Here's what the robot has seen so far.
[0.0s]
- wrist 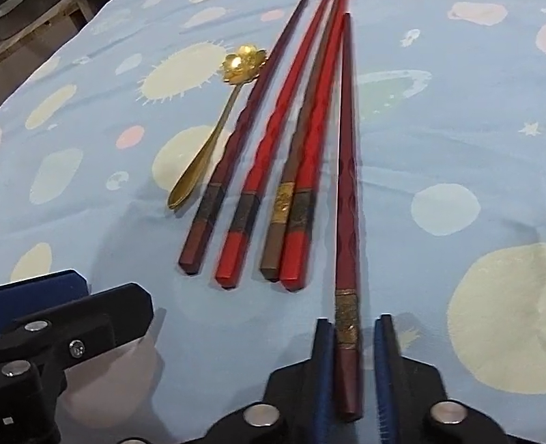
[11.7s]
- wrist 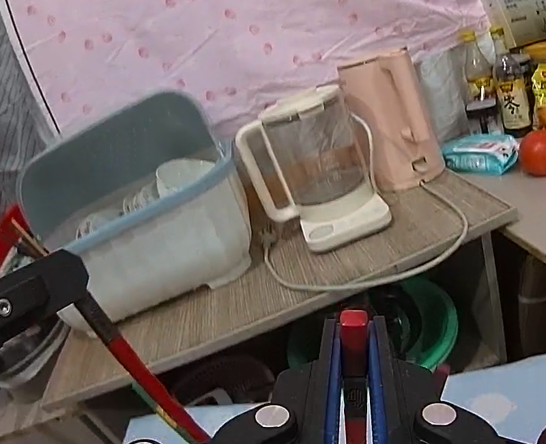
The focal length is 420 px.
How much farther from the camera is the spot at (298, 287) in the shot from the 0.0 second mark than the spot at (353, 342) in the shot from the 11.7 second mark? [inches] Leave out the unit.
1.2
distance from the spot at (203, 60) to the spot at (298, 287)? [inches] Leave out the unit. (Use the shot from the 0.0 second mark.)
7.5
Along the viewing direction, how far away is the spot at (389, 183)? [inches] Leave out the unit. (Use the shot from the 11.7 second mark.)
28.8
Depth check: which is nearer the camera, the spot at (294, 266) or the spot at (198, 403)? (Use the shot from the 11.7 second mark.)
spot at (294, 266)
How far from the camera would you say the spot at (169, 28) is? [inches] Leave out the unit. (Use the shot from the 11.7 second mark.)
29.7
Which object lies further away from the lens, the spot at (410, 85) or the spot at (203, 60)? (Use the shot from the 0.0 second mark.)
spot at (203, 60)
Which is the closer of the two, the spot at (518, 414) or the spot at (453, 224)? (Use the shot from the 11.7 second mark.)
spot at (518, 414)
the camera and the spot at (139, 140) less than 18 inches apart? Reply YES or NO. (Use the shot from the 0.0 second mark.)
YES
